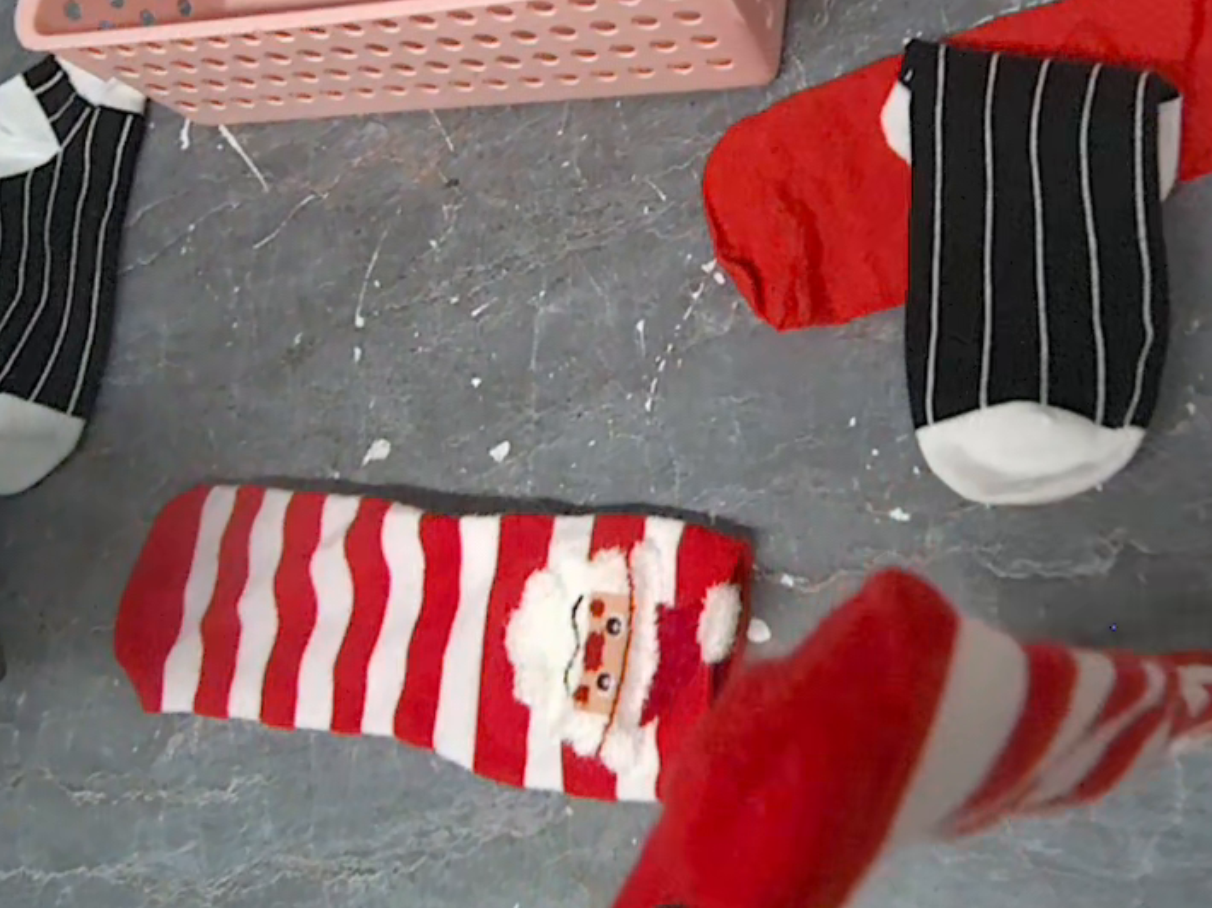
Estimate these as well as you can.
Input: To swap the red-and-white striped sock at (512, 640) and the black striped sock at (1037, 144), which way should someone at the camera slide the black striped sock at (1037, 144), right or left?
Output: Left.
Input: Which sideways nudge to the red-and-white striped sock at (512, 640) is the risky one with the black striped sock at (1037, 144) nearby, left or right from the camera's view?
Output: Right.
